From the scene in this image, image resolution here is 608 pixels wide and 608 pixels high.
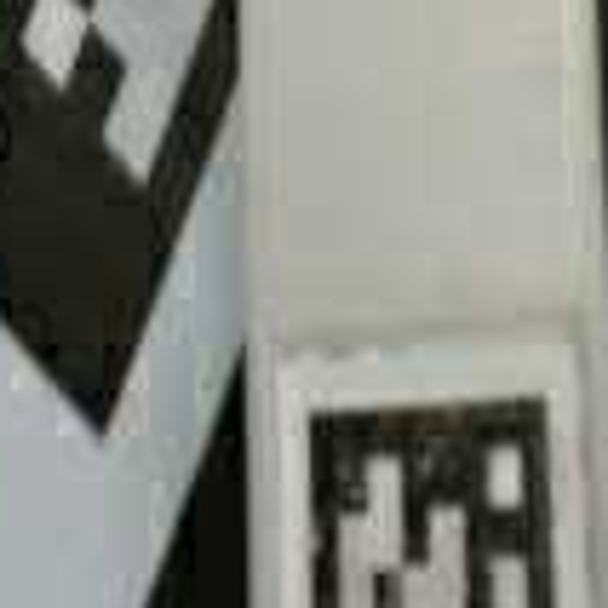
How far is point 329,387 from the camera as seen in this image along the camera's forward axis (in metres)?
0.070

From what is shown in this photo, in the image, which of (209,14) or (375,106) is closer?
(375,106)

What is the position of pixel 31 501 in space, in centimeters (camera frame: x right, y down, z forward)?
(-3.4, 1.4, 11.7)

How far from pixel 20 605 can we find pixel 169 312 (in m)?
0.027

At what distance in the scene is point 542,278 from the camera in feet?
0.226

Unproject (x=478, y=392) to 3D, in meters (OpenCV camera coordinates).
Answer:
(0.013, 0.004, 0.069)

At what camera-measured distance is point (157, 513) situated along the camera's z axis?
0.116 meters

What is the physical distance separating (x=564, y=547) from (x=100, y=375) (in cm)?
6.7

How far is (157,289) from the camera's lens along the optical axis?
11.7 cm

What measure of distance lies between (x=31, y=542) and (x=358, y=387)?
6.2 cm

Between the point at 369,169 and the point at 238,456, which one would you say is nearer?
the point at 369,169

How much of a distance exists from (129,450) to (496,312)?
61mm

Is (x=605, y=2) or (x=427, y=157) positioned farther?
(x=605, y=2)

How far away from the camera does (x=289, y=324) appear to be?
7.1 centimetres

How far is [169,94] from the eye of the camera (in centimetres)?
11.8

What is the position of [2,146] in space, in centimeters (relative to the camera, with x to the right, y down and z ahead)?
(-3.8, -1.1, 11.9)

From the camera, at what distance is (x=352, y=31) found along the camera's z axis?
0.071 m

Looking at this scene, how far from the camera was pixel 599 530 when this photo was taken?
6.8cm

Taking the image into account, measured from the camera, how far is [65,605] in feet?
0.381
